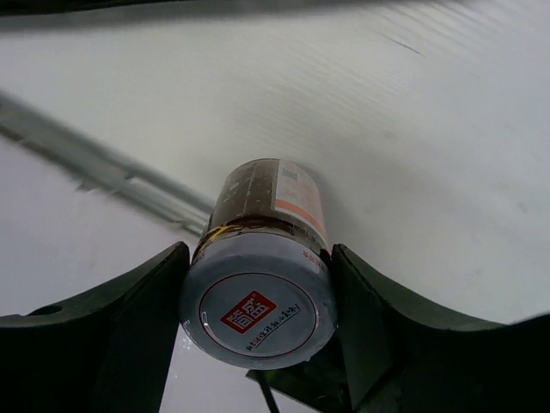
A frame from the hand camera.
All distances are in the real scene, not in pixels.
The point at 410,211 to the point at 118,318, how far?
It's about 20.4 centimetres.
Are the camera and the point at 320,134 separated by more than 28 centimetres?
No.
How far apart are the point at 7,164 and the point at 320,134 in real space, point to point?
That's roughly 27.7 centimetres.
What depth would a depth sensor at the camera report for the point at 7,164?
Roughly 29.5 centimetres.
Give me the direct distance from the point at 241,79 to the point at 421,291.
They're about 20.2 centimetres apart.
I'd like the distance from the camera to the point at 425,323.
Approximately 6.2 centimetres.
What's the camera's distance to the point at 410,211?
23.2 centimetres or so.
